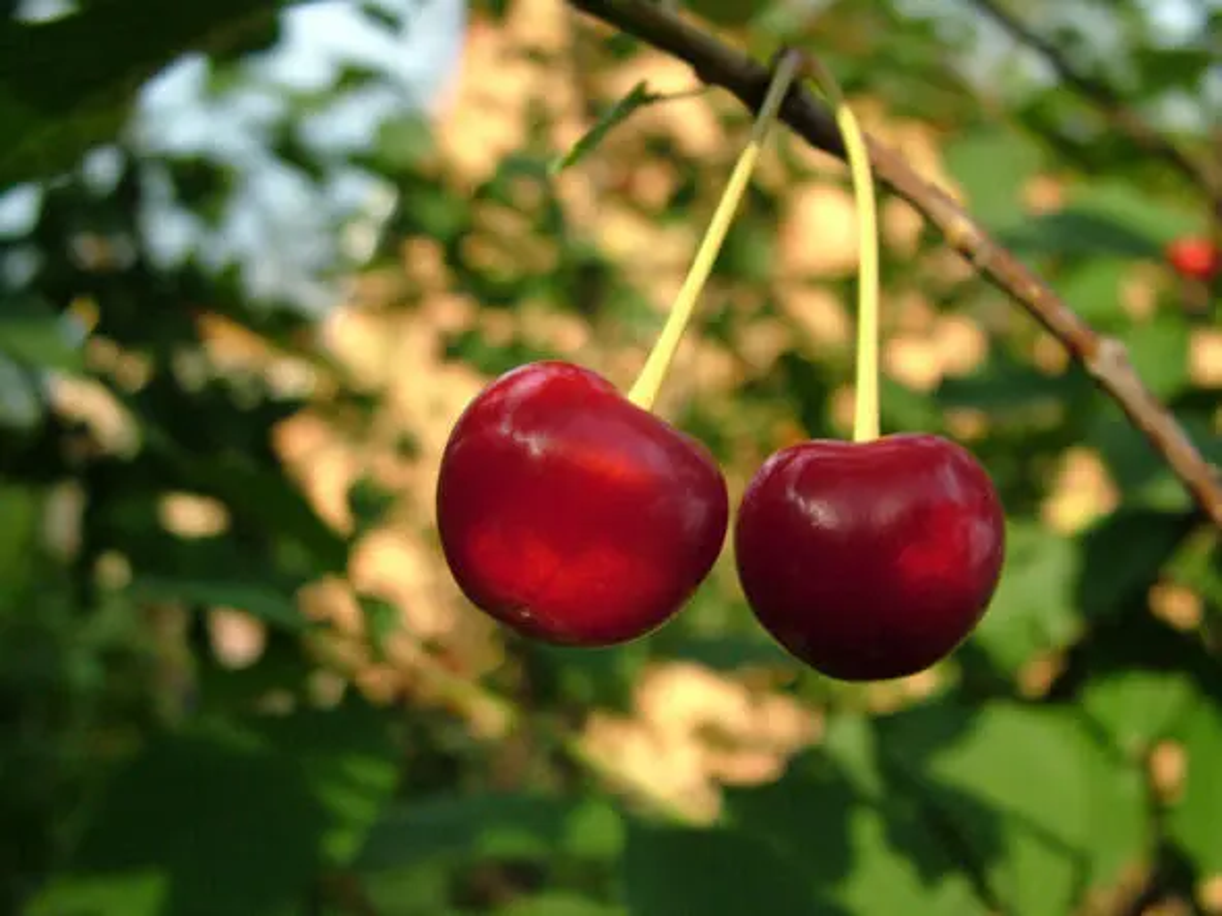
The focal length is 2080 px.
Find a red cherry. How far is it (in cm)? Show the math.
Position in the image: (575, 507)
Edges: (453, 429), (697, 586)
Span in pixels = √((697 − 453)² + (586 − 429)²) = 290 px
Physical span ≈ 2.2 cm
Distance from the camera = focal length × physical span ÷ span in pixels = 2080 × 2.2 ÷ 290 = 15.8 cm
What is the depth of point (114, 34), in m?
0.166
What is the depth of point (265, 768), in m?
0.243
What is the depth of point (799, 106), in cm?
17.4
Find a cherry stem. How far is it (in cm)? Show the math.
Position in the image: (865, 257)
Edges: (819, 63), (873, 439)
Span in pixels = √((873 − 819)² + (439 − 63)²) = 380 px
Physical span ≈ 3.1 cm
Distance from the camera = focal length × physical span ÷ span in pixels = 2080 × 3.1 ÷ 380 = 17.0 cm
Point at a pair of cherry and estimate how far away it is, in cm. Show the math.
Position in the image: (660, 497)
Edges: (443, 478), (1001, 515)
Span in pixels = √((1001 − 443)² + (515 − 478)²) = 559 px
Physical span ≈ 4.3 cm
Distance from the camera = focal length × physical span ÷ span in pixels = 2080 × 4.3 ÷ 559 = 16.0 cm
